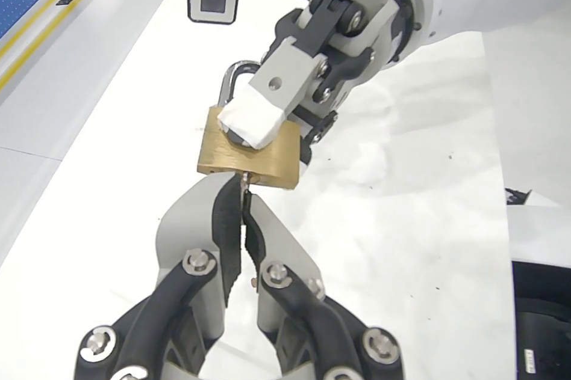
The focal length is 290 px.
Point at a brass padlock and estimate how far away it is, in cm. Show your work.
Location: (249, 156)
Endpoints: (202, 138), (299, 157)
Apparent size = sqrt((299 - 202)**2 + (157 - 138)**2) = 99 px
True size ~ 4.4 cm
Depth = focal length * true size / apparent size = 290 * 4.4 / 99 = 12.9 cm
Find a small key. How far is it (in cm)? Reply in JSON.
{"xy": [243, 184], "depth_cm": 12.8}
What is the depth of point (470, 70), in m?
0.379
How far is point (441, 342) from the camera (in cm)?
25.3
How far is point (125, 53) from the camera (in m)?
1.618
